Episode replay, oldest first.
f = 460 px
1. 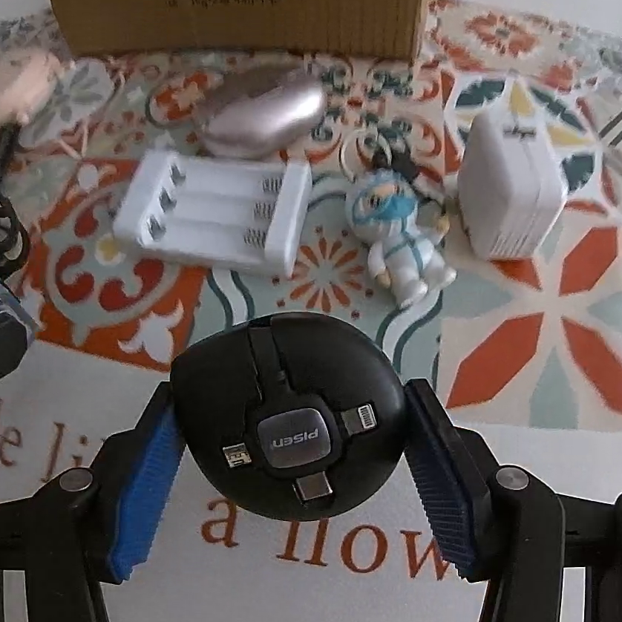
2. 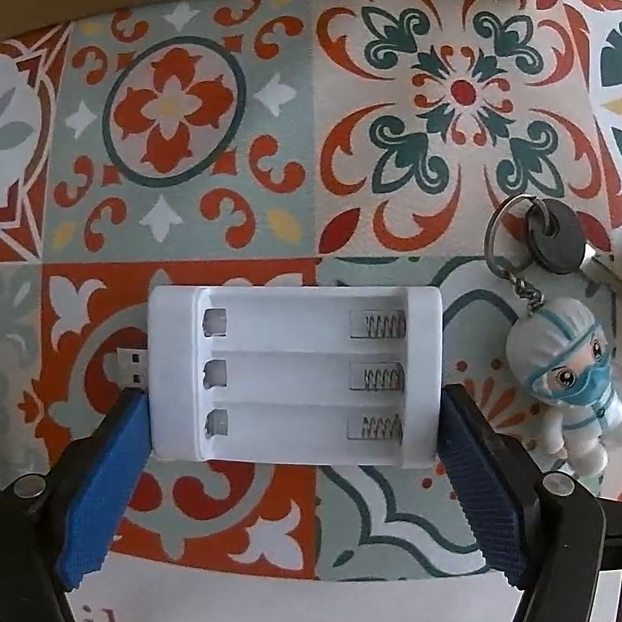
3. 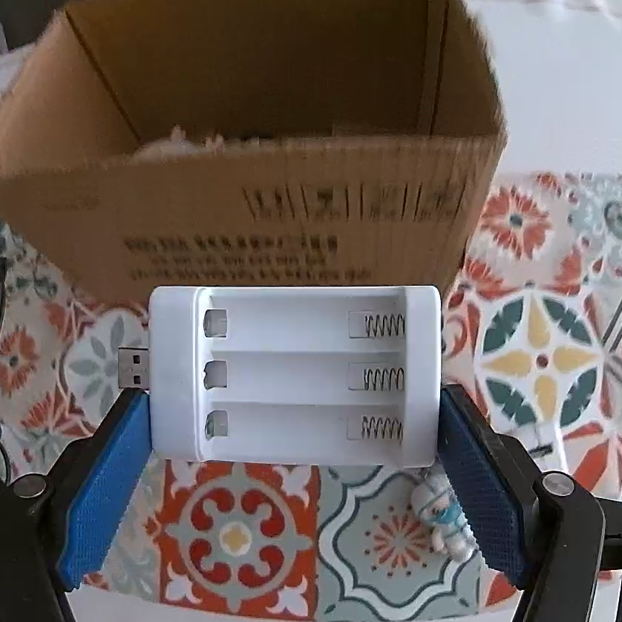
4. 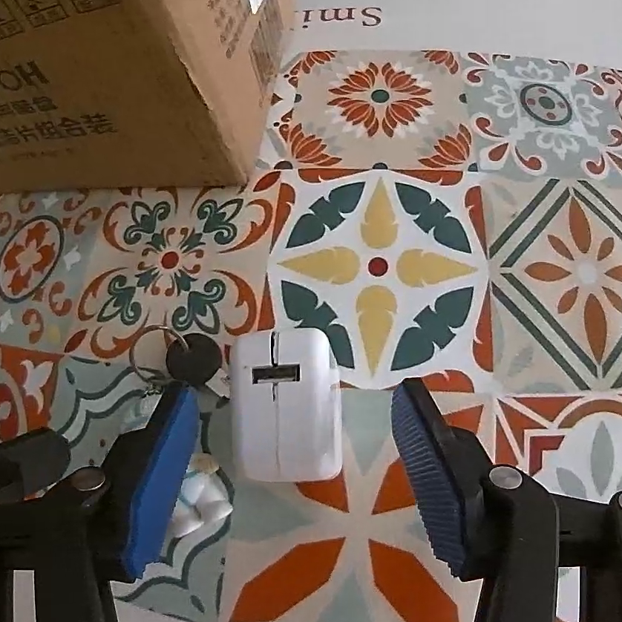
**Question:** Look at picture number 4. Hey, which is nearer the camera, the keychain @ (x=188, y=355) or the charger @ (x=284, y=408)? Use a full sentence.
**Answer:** In the depth comparison of the keychain @ (x=188, y=355) and the charger @ (x=284, y=408), the closer one is the charger.

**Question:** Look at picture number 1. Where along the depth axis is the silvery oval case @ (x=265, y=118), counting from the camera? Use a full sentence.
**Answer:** The silvery oval case @ (x=265, y=118) appears at a camera distance of 185mm.

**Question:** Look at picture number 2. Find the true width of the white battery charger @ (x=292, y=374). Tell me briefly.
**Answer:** The white battery charger @ (x=292, y=374) measures 46mm across.

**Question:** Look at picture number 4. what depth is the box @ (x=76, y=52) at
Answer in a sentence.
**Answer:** The distance between the camera and the box @ (x=76, y=52) comes out to 136mm.

